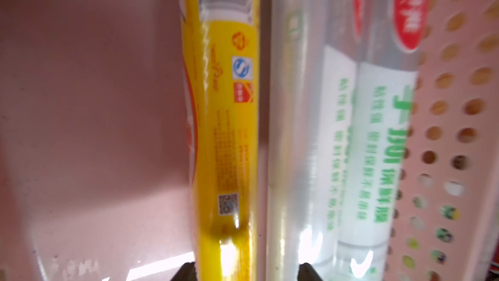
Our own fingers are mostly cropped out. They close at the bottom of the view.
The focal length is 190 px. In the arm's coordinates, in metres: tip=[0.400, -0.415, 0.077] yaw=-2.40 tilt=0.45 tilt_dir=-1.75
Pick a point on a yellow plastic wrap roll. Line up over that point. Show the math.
Yellow plastic wrap roll: pixel (225, 145)
Spot straight below the gripper: (238, 261)
Error right in the picture: about -0.007 m
Error up in the picture: about 0.058 m
Picture right, in the arm's axes = (cos(yaw), sin(yaw)) = (cos(-2.40), sin(-2.40)) = (-0.737, -0.675)
Picture up, in the arm's axes = (-sin(yaw), cos(yaw)) = (0.675, -0.737)
Move = error right * picture right + error up * picture up = -0.007 * (-0.737, -0.675) + 0.058 * (0.675, -0.737) = (0.044, -0.038) m
Target = tip + move = (0.400, -0.415) + (0.044, -0.038) = (0.444, -0.453) m
Distance to move = sqrt(0.044^2 + (-0.038)^2) = 0.058 m
Lined up to begin with (within 0.02 m)? 0.058 >= 0.02, so no
